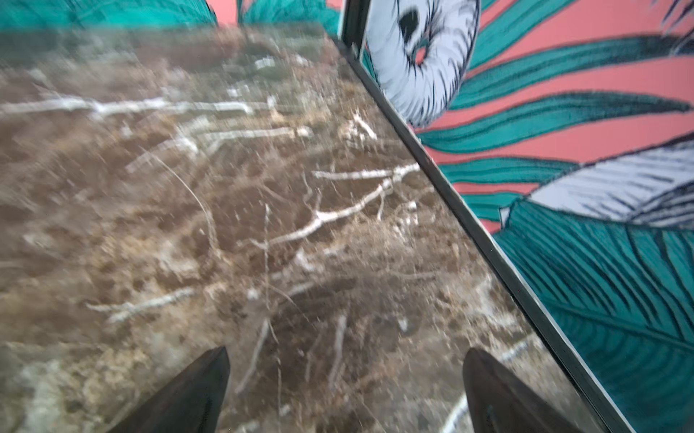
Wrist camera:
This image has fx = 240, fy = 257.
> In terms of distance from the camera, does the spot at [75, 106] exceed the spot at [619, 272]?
yes
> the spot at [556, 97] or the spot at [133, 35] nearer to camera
spot at [556, 97]
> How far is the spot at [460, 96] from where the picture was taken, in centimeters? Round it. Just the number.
29
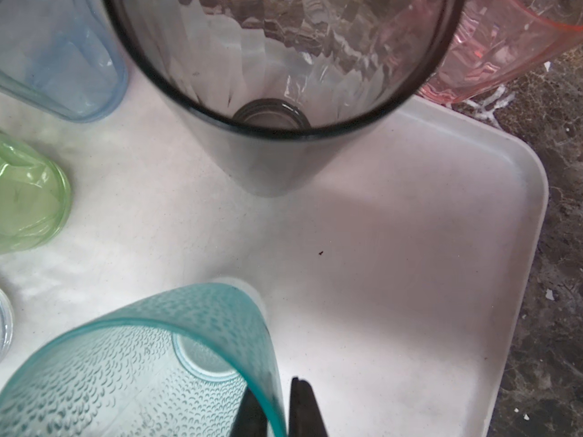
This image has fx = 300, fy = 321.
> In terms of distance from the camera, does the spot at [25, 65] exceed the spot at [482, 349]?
no
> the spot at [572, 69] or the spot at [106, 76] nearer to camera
spot at [106, 76]
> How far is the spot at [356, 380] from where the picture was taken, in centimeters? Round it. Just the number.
20
